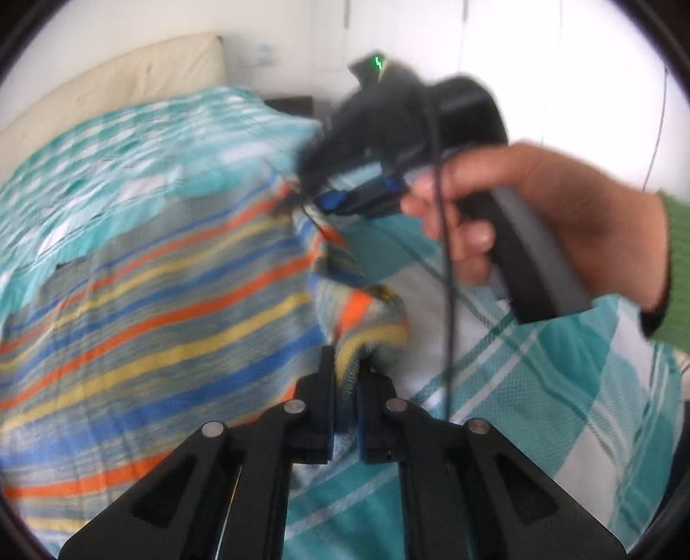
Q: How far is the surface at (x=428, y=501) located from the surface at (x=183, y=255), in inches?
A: They're about 8.3 inches apart.
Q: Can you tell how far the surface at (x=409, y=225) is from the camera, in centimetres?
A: I'd say 22.2 centimetres.
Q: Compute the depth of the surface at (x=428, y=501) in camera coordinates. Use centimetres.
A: I'd estimate 4.2 centimetres.
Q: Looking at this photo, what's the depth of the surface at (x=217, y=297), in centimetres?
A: It's about 15.9 centimetres away.
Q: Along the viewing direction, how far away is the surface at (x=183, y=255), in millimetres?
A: 181 millimetres from the camera.
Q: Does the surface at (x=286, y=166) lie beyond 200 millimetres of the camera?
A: yes
